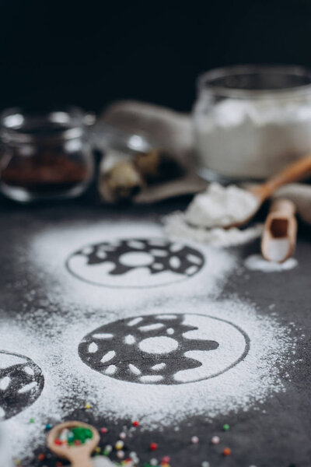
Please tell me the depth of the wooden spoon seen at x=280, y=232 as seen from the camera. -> 31.1 in
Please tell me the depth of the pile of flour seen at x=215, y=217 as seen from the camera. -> 31.7 in
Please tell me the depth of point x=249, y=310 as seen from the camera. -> 27.3 in
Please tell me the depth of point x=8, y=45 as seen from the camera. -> 41.2 in
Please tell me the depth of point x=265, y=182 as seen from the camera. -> 34.4 in
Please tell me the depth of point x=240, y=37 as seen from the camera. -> 40.8 in
